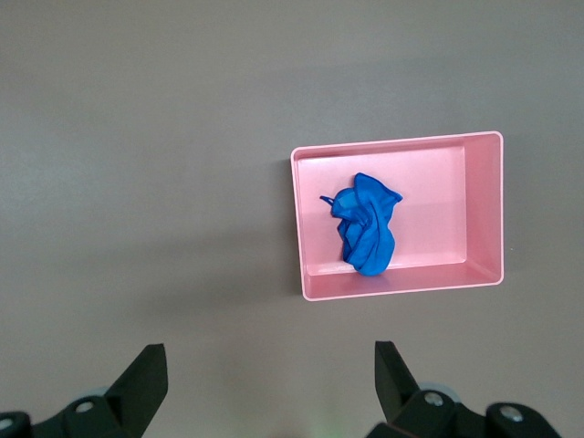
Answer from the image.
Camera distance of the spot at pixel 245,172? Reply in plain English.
Roughly 25 inches.
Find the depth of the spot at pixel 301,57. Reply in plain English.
Depth: 24 inches.
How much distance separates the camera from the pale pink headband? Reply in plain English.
I don't see any pale pink headband in this image.
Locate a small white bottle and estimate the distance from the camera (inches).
I don't see the small white bottle anywhere in the frame.
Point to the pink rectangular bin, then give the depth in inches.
483,210, 23 inches
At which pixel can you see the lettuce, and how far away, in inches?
I can't find the lettuce in this picture.
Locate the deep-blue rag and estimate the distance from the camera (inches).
368,224, 24 inches
